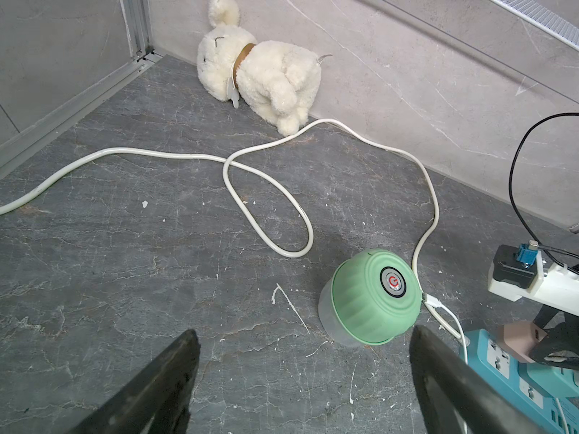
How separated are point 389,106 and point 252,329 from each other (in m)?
0.50

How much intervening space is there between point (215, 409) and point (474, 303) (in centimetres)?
41.1

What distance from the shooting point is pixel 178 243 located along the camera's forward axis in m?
0.32

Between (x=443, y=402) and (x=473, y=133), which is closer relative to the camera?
(x=443, y=402)

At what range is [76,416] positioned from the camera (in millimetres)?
226

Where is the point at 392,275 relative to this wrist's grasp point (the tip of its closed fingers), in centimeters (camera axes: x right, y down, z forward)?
(9.9, 0.9, 14.6)

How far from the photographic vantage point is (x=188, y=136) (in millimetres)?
418

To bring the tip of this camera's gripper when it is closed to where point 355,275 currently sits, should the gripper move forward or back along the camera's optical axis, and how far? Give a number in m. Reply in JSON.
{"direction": "forward", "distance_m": 0.144}

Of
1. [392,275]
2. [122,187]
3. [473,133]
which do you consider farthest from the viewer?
[473,133]

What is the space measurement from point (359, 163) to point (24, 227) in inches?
19.83

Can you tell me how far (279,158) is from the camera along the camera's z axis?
44.5 centimetres

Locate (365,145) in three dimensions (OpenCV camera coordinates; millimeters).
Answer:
(176, -155, 543)

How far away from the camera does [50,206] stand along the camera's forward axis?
30.6cm

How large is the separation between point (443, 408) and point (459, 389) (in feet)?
0.06

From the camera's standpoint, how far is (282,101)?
40.3cm

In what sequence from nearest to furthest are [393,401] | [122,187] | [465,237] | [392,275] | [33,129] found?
[392,275] → [393,401] → [122,187] → [33,129] → [465,237]

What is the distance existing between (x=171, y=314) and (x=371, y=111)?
52.3cm

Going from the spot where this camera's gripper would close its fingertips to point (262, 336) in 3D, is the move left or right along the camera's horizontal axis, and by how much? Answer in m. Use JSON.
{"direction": "left", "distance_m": 0.036}

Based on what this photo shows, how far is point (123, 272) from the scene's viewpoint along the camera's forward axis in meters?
0.29

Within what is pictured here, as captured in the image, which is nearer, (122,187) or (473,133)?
(122,187)

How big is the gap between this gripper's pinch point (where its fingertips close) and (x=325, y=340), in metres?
0.23

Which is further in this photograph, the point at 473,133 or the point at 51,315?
the point at 473,133

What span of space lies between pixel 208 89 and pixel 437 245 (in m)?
0.51

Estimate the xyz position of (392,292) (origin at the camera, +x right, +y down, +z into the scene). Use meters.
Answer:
(0.102, 0.068, 0.234)

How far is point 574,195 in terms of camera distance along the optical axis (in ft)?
1.87

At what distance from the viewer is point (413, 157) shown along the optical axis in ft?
1.80

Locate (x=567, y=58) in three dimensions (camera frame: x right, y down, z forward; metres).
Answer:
(0.500, -0.267, 0.390)
